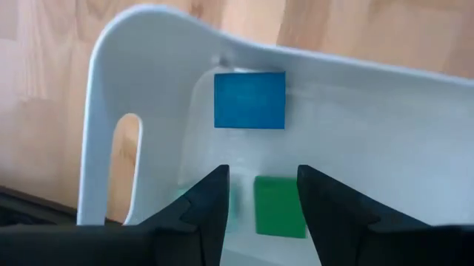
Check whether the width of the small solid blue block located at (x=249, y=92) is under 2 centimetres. no
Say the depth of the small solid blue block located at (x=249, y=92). Seen from the camera, the small solid blue block located at (x=249, y=92) lies at a depth of 13.0 centimetres.
